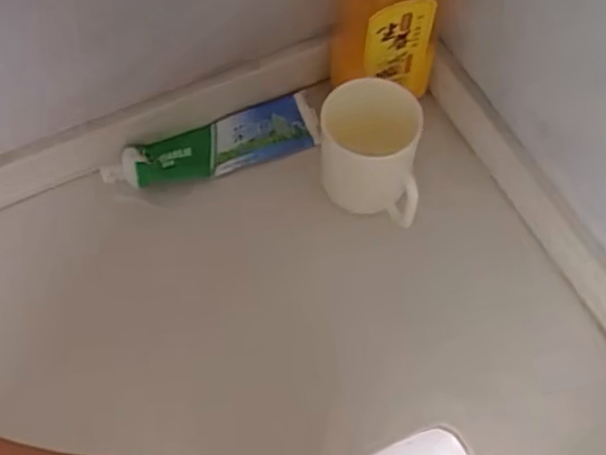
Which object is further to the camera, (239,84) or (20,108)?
(239,84)

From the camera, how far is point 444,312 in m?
0.595

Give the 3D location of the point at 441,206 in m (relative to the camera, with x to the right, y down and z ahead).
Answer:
(0.119, -0.018, 0.602)

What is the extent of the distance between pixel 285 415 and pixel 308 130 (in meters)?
0.252

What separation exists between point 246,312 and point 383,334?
0.120 m

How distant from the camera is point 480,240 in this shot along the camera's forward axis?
0.593 m

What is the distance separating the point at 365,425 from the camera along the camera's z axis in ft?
1.922

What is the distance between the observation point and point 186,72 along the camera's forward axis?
59.7cm

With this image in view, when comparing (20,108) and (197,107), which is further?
(197,107)

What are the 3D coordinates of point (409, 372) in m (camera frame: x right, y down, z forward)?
(0.090, 0.122, 0.591)

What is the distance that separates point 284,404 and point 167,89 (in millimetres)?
286

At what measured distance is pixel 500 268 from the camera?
0.589m

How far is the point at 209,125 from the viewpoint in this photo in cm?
63.6

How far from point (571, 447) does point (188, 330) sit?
32.4 cm

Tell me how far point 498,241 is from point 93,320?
35.3cm

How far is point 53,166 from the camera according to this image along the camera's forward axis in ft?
1.965

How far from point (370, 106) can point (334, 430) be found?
270mm

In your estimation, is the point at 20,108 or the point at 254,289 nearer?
the point at 20,108

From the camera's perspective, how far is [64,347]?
0.612m

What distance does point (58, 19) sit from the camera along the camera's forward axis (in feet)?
1.644

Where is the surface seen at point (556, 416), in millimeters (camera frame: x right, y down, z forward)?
(199, 149, 549)
